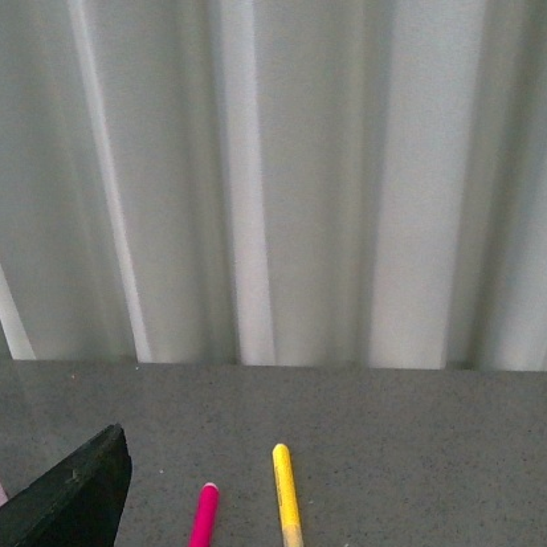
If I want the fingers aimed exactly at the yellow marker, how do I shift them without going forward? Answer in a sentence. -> The end effector points straight at the yellow marker after shifting 15 millimetres to the left and 281 millimetres down.
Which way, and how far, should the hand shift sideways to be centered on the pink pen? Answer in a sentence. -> The lateral shift required before the jaws line up with the pink pen is 83 millimetres to the left.
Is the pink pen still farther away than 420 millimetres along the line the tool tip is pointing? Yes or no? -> no
